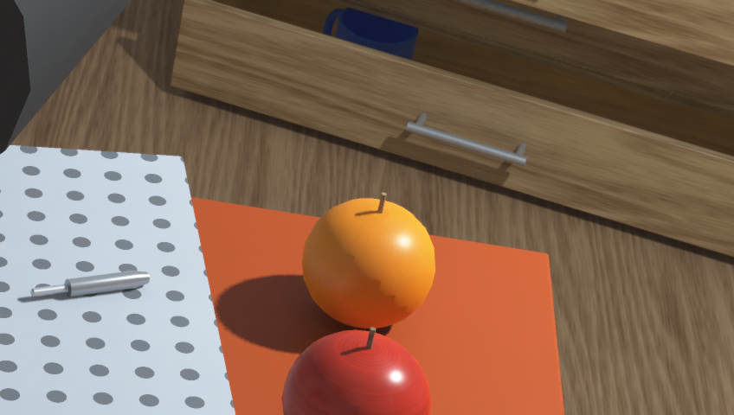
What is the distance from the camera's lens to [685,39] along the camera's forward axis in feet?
8.187

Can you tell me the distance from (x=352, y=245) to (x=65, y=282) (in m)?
0.136

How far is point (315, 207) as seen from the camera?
265.2 centimetres

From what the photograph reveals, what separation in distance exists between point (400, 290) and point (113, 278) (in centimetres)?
13.4

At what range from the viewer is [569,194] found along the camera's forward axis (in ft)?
8.882

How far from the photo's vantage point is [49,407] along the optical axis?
1117mm

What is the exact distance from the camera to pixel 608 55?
269.7 centimetres

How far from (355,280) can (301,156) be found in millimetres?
1558

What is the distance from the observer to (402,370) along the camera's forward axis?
1094 millimetres

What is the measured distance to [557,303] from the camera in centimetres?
258.3

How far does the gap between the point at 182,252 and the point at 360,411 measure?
19.3 cm

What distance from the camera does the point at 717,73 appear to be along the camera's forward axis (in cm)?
267.2

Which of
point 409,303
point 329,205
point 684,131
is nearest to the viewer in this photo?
point 409,303

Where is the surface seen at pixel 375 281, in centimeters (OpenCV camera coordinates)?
(0.4, 3.4, 118.0)

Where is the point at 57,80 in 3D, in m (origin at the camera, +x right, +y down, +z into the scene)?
(-0.097, -0.040, 0.803)

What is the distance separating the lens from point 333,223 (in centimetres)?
119.2

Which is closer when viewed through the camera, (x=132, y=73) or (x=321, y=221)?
(x=321, y=221)

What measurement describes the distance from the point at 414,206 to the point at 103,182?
4.669 feet

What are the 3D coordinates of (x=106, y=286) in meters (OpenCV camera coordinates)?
(-0.122, 0.037, 1.194)

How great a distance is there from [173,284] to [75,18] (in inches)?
17.08

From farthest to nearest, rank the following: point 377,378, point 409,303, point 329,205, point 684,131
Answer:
point 684,131 > point 329,205 > point 409,303 > point 377,378

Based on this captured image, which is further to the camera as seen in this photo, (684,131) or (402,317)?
(684,131)
